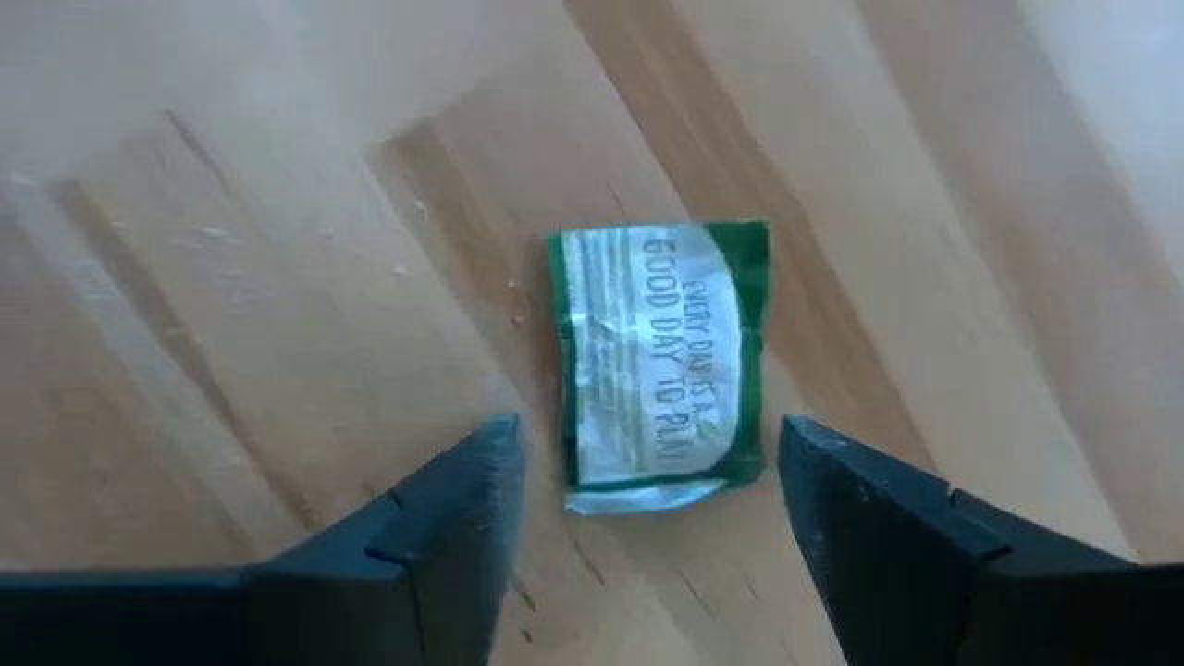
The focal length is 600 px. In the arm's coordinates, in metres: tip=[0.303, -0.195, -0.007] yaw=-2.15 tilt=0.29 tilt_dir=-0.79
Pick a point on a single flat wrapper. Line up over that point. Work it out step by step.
Single flat wrapper: pixel (661, 363)
Going straight down, the gripper lands at: (660, 435)
Gap right in the image ~ 0.000 m
Gap up in the image ~ 0.013 m
Image right, in the arm's axes = (cos(yaw), sin(yaw)) = (cos(-2.15), sin(-2.15)) = (-0.547, -0.837)
Image up, in the arm's axes = (-sin(yaw), cos(yaw)) = (0.837, -0.547)
Move = gap right * image right + gap up * image up = 0.000 * (-0.547, -0.837) + 0.013 * (0.837, -0.547) = (0.011, -0.007) m
Goal = tip + move = (0.303, -0.195) + (0.011, -0.007) = (0.314, -0.202) m
Length of the move = sqrt(0.011**2 + (-0.007)**2) = 0.013 m
Lined up before the move (within 0.02 m)? 0.013 < 0.02, so yes
